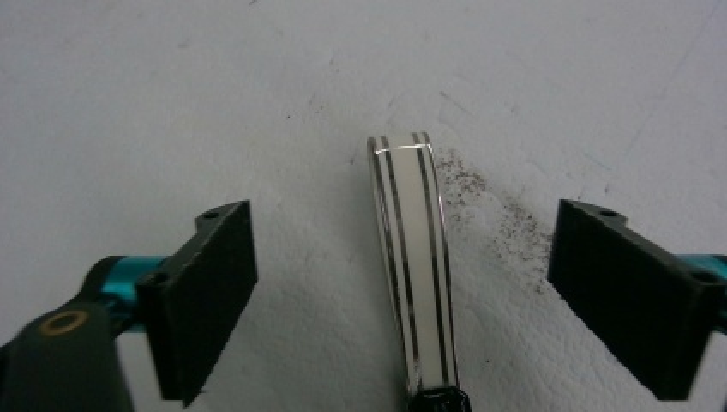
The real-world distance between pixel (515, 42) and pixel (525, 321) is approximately 10.5 cm.
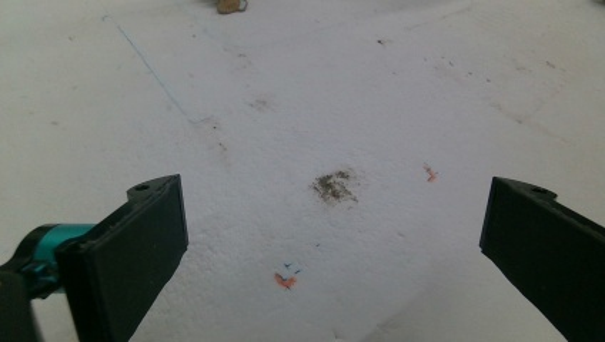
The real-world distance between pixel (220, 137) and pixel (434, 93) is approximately 15.0 cm.
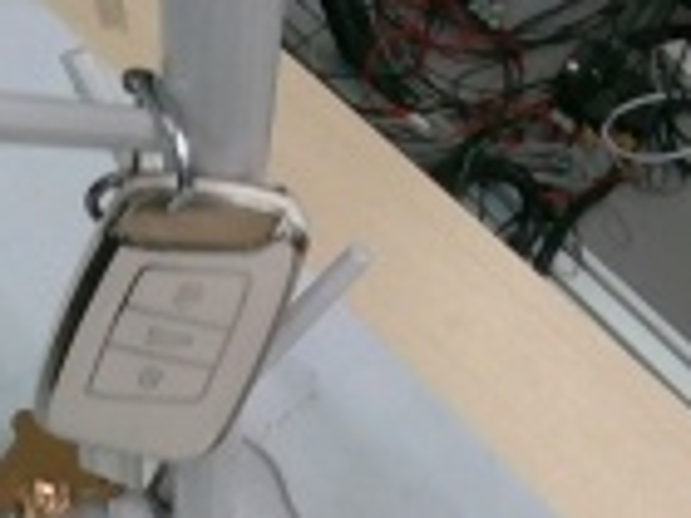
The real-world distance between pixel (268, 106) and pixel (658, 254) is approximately 113.1 cm.
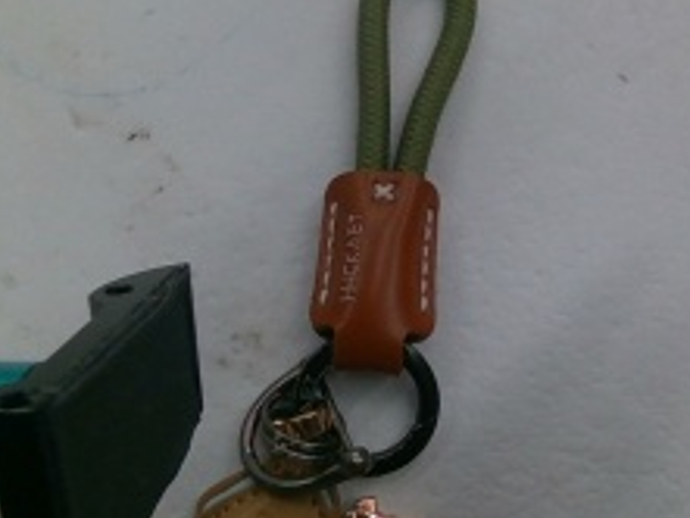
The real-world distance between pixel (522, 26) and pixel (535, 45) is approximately 0.6 cm.
